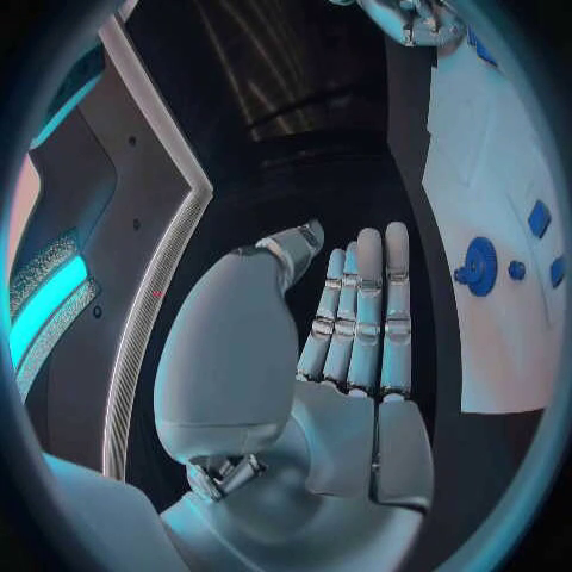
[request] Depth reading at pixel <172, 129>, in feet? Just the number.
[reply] 3.4
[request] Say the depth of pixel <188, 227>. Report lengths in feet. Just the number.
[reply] 4.9
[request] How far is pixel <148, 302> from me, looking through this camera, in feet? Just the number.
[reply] 3.7
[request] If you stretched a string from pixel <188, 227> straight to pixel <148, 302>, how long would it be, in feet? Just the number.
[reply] 2.4
